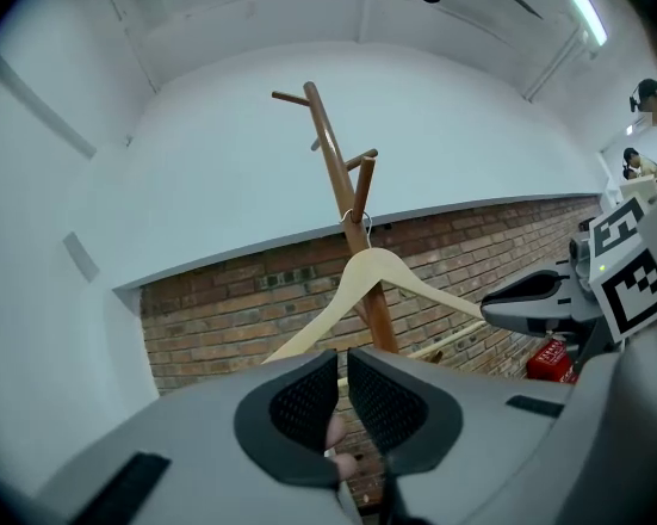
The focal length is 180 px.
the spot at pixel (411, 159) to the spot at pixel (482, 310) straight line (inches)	28
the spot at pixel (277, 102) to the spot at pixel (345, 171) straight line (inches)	32
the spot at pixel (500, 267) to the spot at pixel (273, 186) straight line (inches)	43
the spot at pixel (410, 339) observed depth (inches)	25
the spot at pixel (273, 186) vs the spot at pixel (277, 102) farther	spot at pixel (277, 102)
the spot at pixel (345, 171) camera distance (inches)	11
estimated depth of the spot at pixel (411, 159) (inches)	25
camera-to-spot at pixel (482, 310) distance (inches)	6
